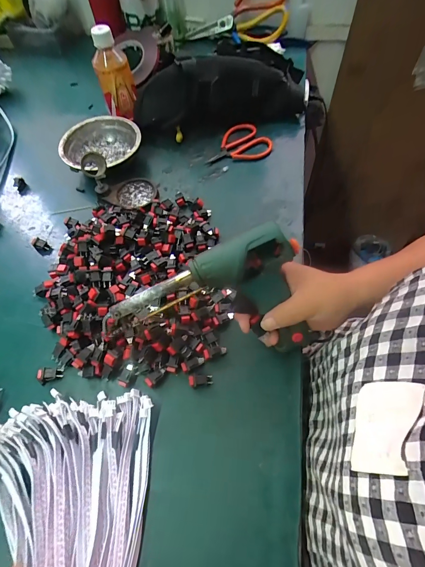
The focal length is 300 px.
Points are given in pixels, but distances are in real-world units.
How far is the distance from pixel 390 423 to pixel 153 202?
1.256 ft

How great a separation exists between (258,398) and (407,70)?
813mm

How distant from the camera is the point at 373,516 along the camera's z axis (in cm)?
17.0

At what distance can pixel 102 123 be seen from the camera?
1.603ft

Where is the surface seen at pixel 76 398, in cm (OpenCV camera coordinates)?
(-14.8, 12.6, 33.1)

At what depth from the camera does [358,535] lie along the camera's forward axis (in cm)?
17.9

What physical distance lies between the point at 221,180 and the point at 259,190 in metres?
0.062

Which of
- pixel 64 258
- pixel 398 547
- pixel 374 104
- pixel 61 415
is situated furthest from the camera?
pixel 374 104

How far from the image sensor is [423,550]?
0.477 feet

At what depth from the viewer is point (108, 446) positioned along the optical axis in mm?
288

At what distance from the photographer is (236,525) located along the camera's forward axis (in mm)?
274

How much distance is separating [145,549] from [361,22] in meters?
0.866

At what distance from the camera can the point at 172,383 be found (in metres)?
0.331

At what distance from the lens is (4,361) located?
355 millimetres

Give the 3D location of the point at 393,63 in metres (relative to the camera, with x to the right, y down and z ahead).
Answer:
(0.385, -0.466, 0.646)

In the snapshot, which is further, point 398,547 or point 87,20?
point 87,20

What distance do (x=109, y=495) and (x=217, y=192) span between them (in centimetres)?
38.2

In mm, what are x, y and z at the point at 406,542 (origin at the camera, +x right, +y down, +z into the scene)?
(97, 129, 152)

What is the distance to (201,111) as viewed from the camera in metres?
0.489

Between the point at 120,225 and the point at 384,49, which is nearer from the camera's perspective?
the point at 120,225

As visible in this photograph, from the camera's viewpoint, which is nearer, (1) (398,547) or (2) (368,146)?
(1) (398,547)

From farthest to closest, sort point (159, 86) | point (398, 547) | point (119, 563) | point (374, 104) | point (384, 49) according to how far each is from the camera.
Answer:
point (374, 104) > point (384, 49) > point (159, 86) > point (119, 563) > point (398, 547)

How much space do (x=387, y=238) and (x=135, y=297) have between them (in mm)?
962
